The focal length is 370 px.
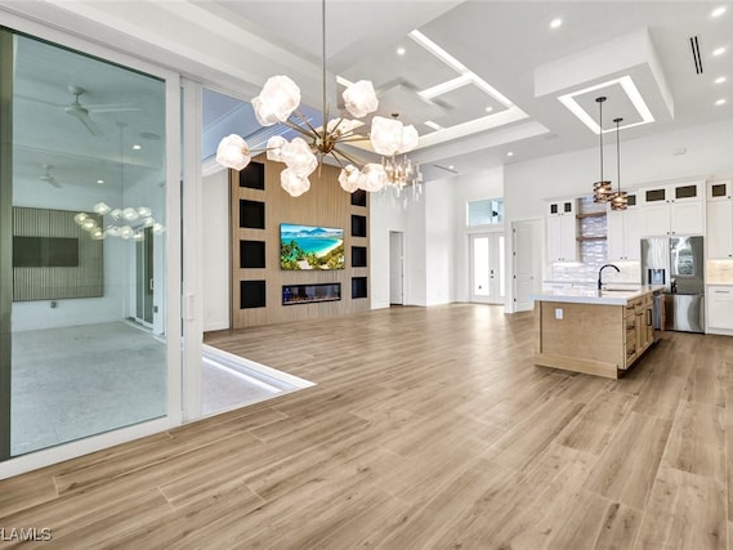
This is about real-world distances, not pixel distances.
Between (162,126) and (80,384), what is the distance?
1.95 m

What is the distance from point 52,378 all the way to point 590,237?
28.2 feet

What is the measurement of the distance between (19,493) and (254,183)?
22.0 feet

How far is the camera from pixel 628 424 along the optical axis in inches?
107

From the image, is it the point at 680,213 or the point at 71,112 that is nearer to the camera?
the point at 71,112

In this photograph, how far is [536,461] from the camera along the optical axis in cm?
223

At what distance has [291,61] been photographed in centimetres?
380

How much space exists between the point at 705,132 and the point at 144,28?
8.47 metres

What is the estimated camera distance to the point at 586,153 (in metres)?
7.60

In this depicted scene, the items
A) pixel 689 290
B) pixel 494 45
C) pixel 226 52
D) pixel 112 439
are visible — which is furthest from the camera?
pixel 689 290

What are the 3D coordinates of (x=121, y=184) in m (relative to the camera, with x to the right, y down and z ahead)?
(-1.77, -0.65, 2.72)

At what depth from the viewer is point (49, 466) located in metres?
2.33

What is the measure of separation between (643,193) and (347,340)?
238 inches

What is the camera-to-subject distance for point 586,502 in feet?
6.04

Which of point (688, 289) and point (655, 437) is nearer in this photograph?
point (655, 437)

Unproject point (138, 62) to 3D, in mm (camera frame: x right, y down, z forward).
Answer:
(-1695, -1584, 2785)

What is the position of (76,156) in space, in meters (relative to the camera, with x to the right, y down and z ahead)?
(-1.95, -0.80, 2.53)

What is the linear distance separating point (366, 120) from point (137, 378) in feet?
17.5

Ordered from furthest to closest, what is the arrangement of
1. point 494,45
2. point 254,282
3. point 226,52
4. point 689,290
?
point 254,282 → point 689,290 → point 494,45 → point 226,52

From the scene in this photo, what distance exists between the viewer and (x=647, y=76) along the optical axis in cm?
435

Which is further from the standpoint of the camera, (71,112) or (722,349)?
(722,349)

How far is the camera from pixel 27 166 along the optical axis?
92.1 inches

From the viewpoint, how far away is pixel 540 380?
376 cm
